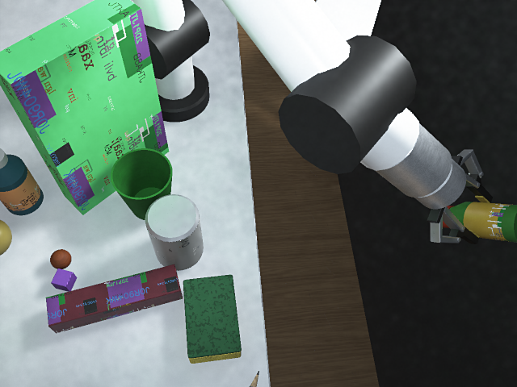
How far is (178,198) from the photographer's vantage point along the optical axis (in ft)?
2.293

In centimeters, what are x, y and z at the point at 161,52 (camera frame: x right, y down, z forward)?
(-14.7, -21.4, 75.8)

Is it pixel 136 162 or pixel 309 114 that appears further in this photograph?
pixel 136 162

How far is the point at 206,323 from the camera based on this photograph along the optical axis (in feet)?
2.238

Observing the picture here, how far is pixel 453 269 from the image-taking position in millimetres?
901

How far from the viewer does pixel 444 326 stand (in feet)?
3.116

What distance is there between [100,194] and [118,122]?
14.3 cm

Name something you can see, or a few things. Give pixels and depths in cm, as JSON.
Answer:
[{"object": "bottle", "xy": [488, 219], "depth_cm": 59.9}, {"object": "cup", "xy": [141, 179], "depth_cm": 81.0}]

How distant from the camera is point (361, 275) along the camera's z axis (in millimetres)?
1507

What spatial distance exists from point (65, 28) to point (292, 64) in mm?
294

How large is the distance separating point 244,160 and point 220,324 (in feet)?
0.998

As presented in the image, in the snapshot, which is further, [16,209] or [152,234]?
[16,209]

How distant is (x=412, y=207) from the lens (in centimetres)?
107.9

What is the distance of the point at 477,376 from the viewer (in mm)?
836

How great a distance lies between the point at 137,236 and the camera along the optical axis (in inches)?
31.00

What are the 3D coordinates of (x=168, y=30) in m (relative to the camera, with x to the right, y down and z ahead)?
(-0.137, -0.249, 0.763)

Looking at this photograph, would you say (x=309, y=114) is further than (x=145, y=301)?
No

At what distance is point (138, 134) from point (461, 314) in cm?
63.2
